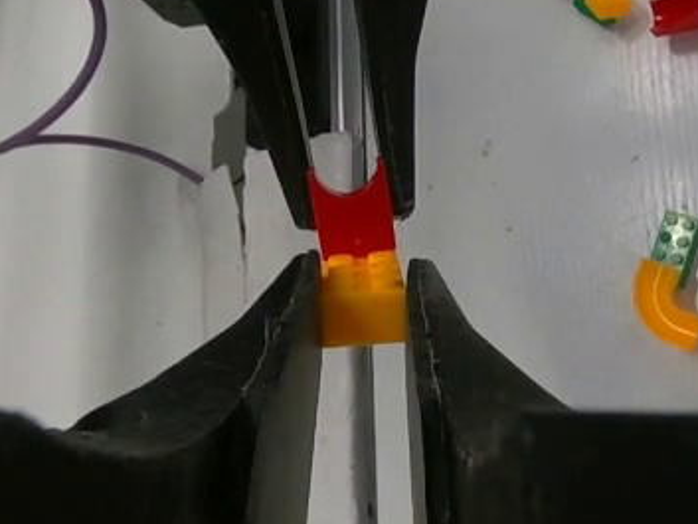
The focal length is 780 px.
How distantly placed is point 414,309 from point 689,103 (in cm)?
28.5

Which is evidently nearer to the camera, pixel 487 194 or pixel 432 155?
pixel 487 194

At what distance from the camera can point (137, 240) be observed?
0.63 meters

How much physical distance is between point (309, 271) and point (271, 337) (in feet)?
0.10

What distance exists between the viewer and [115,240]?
651mm

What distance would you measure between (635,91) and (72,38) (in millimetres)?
566

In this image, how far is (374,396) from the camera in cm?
8.4

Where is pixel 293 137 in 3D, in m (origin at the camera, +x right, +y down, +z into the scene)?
(-0.011, -0.025, 0.156)

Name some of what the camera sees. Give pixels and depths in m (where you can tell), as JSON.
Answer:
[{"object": "red brick", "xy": [352, 210], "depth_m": 0.160}, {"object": "orange brick", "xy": [360, 301]}]

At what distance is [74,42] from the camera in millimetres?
735

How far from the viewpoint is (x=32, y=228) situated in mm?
738

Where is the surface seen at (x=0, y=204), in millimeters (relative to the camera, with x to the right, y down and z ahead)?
(-343, -58, 783)

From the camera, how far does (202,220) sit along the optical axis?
578mm

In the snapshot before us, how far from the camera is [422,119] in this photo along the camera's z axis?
450 mm

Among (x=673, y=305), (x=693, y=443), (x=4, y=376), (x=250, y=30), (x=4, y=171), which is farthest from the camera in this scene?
(x=4, y=171)

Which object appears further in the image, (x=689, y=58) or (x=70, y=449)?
(x=689, y=58)

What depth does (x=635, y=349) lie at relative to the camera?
0.35 m

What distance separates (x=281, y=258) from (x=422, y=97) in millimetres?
138
